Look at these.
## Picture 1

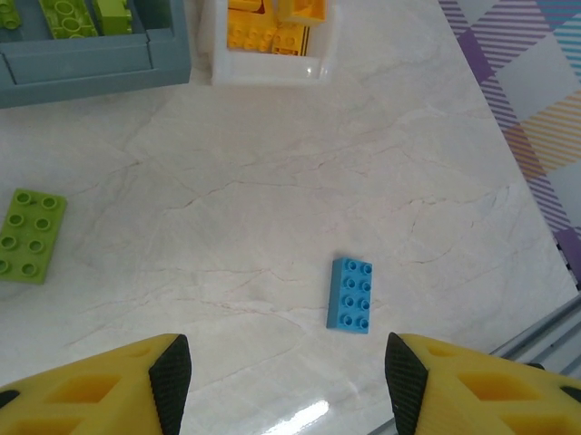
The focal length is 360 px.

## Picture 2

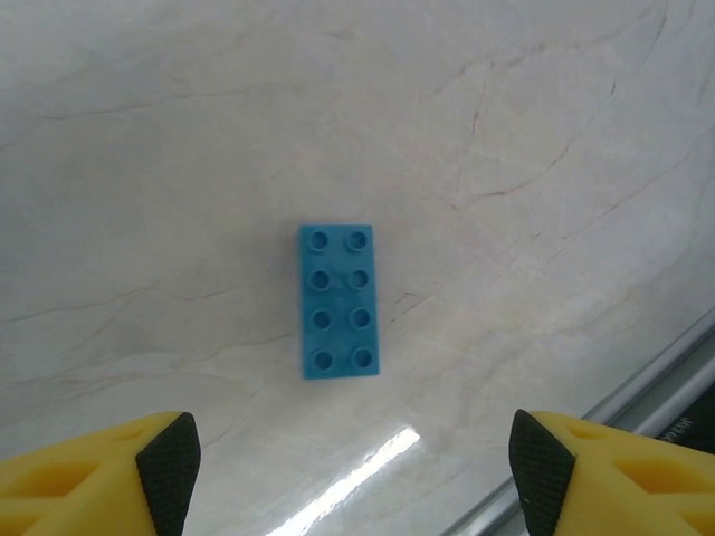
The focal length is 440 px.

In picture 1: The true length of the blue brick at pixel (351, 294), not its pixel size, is 0.06 meters.
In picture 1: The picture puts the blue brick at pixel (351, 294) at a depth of 0.31 meters.
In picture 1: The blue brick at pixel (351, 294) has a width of 0.04 meters.
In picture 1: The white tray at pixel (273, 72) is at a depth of 0.33 meters.
